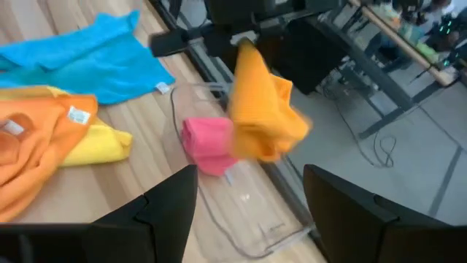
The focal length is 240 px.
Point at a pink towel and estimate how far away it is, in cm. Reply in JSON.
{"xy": [208, 146], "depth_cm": 37.6}
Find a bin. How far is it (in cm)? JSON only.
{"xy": [252, 219], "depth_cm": 40.6}
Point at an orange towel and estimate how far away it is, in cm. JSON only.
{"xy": [263, 109], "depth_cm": 20.7}
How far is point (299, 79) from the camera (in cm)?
232.4
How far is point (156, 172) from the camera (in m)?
0.38
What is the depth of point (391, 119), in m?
2.42
